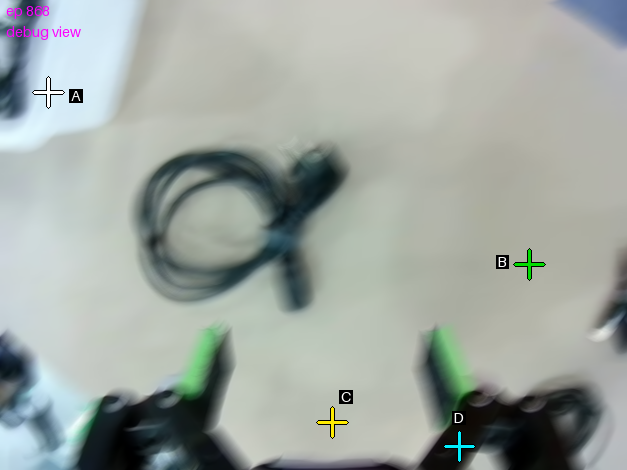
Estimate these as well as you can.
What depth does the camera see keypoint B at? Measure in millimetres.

261 mm

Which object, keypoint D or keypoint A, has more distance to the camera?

keypoint A

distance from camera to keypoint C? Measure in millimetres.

328 mm

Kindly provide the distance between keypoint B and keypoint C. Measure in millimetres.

241 mm

